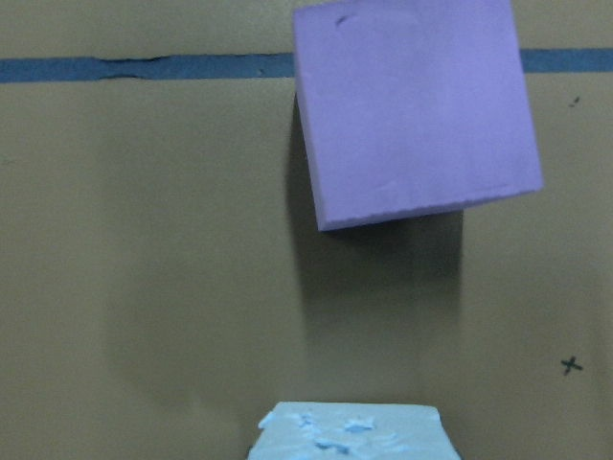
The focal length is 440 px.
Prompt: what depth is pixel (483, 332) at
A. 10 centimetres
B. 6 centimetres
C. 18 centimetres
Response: C. 18 centimetres

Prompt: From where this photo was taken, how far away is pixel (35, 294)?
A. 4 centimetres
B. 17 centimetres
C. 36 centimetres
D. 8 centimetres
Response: B. 17 centimetres

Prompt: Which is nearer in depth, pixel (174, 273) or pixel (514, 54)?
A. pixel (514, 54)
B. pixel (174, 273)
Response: A. pixel (514, 54)

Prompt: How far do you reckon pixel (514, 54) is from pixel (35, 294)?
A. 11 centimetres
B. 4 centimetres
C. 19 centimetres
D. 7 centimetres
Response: C. 19 centimetres

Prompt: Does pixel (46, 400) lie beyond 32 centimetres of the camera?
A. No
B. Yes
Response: A. No

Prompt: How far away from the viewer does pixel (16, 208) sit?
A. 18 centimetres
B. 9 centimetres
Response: A. 18 centimetres

